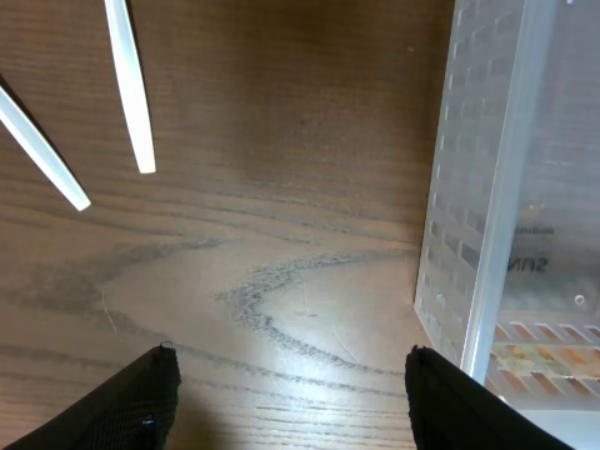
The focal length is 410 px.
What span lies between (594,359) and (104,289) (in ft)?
0.788

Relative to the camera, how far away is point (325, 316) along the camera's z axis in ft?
0.727

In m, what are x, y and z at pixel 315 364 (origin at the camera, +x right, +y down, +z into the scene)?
(0.009, 0.078, 0.228)

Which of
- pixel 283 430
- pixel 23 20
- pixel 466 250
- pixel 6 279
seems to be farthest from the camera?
pixel 283 430

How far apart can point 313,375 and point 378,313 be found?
0.170 feet

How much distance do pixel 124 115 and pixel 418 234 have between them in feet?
0.519

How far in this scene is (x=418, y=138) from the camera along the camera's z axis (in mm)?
202

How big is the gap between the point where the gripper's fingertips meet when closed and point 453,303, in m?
0.092

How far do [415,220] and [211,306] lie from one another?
117 millimetres

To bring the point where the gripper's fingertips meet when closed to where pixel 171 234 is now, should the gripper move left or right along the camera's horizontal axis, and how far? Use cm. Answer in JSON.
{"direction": "left", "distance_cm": 6.2}

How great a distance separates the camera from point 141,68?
0.188 metres

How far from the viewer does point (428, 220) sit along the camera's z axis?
208 mm

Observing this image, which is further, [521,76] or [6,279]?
[6,279]

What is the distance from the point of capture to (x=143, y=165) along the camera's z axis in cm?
19.8

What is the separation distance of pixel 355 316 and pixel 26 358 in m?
0.184

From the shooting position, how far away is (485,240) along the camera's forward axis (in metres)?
0.129

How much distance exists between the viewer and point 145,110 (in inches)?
7.57

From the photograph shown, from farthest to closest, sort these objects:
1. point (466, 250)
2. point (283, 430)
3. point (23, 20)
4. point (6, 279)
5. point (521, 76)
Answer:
point (283, 430) > point (6, 279) > point (23, 20) > point (466, 250) > point (521, 76)

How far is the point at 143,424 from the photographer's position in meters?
0.078

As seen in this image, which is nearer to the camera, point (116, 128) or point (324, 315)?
point (116, 128)

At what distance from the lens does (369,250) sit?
8.43 inches

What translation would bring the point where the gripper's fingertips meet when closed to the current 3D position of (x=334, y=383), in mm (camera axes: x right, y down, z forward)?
(23, 56, 136)

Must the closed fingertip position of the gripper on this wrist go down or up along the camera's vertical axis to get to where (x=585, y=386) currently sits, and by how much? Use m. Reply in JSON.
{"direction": "down", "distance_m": 0.032}

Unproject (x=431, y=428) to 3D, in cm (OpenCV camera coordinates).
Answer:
(2.6, 4.0, 8.1)

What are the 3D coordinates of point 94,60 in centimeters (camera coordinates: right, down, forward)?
(-9.6, -7.7, 18.6)

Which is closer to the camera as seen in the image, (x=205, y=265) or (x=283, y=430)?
(x=205, y=265)

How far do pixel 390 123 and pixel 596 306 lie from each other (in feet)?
0.503
